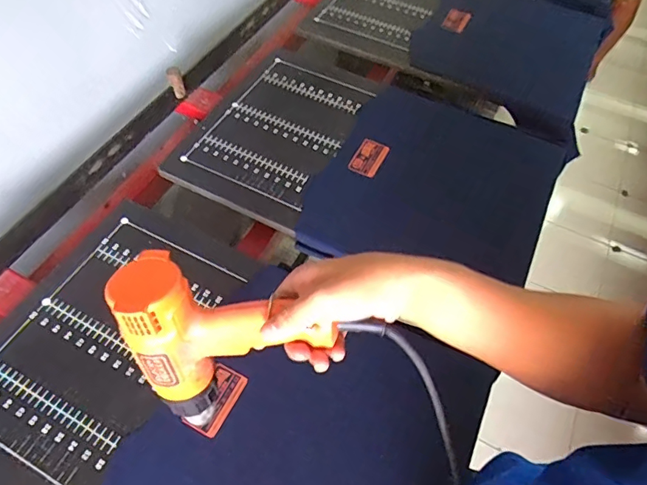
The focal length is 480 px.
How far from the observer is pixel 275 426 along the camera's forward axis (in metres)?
0.569

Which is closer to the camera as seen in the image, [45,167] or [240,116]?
[45,167]

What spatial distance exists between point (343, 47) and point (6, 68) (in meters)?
0.661

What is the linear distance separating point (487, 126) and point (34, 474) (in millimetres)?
896

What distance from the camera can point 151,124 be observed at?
0.857m

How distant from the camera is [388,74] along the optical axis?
1.013 m

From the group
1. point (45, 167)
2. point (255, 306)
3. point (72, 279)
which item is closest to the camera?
point (255, 306)

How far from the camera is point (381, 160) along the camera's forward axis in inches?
33.65

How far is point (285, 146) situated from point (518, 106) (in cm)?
61.0

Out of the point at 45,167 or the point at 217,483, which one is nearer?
the point at 217,483

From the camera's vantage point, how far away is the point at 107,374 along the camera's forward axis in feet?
1.928

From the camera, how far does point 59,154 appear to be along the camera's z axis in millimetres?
778

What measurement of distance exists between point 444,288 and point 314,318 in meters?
0.106

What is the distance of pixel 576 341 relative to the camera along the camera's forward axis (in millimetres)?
402

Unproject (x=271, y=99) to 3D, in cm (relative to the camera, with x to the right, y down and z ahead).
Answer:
(-10.5, -28.8, 95.5)

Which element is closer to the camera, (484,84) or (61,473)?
(61,473)

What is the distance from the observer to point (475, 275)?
399 millimetres

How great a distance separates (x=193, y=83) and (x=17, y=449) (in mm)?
726

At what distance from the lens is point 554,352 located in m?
0.405

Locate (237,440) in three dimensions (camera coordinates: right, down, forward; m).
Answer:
(-0.102, 0.234, 0.560)

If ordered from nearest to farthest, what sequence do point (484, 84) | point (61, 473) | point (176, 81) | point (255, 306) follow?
1. point (255, 306)
2. point (61, 473)
3. point (176, 81)
4. point (484, 84)

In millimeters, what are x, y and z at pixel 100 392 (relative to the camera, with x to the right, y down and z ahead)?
(-274, 185, 575)

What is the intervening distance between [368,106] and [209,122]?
0.309 metres
